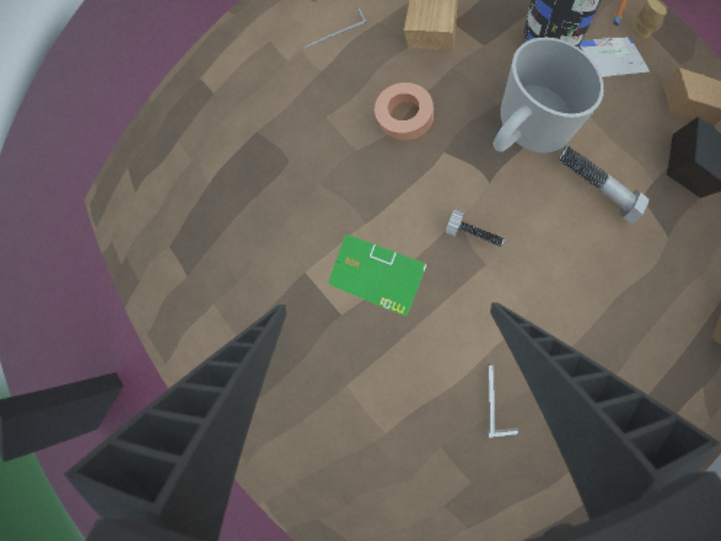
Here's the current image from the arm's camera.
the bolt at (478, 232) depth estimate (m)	0.283
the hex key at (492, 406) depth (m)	0.284
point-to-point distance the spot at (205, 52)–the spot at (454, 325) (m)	0.516
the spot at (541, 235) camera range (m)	0.280
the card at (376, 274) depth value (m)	0.321
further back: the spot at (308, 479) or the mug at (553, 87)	spot at (308, 479)
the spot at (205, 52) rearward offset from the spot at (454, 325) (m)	0.095
